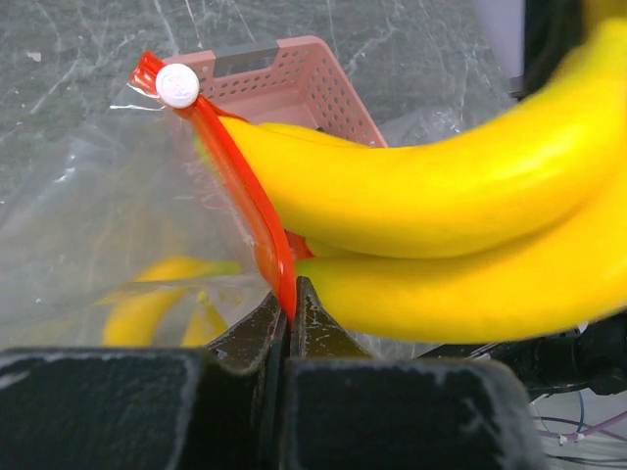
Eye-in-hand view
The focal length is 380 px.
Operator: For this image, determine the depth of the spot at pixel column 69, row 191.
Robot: Somewhere near 14.8 inches.
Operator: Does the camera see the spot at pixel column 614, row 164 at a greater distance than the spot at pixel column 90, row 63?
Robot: No
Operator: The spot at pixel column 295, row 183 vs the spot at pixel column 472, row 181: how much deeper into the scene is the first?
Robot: Something like 1.0 inches.
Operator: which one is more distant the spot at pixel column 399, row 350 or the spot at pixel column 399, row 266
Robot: The farther one is the spot at pixel column 399, row 350.
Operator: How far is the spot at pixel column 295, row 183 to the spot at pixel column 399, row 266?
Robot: My estimate is 1.8 inches.
